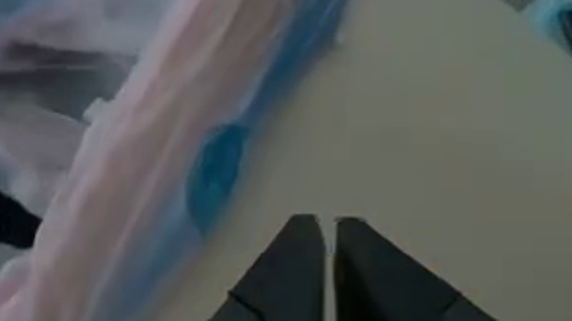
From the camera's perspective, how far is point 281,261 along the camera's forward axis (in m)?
0.09

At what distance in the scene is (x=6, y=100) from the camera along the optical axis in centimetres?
28.7

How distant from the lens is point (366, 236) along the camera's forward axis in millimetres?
96

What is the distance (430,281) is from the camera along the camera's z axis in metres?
0.08

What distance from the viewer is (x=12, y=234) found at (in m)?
0.66

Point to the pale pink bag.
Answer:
[178, 100]
